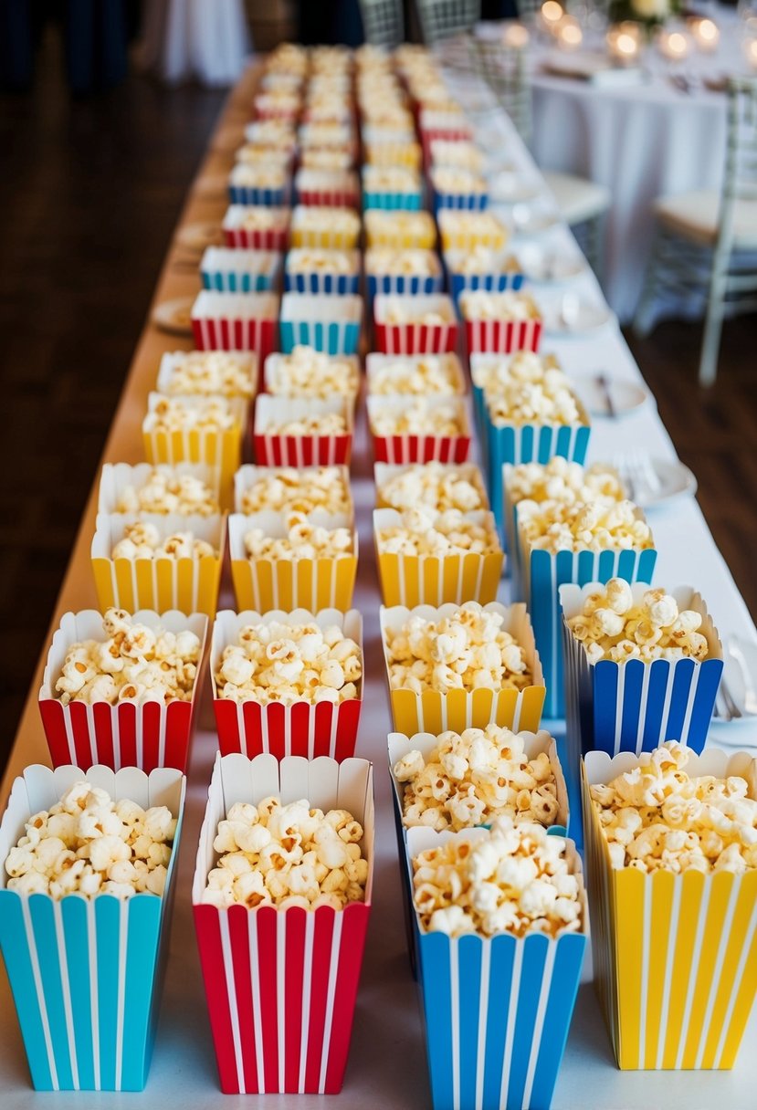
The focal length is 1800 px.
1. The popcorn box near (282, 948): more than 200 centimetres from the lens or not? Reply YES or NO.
NO
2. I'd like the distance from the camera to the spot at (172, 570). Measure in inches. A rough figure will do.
47 inches or so.
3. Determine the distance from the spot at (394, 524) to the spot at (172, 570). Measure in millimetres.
Around 169 millimetres.
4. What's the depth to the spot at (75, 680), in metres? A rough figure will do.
That's 1.07 metres.
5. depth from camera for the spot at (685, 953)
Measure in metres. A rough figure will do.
Somewhere near 0.91 metres.
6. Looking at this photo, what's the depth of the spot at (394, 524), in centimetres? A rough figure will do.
127 centimetres.
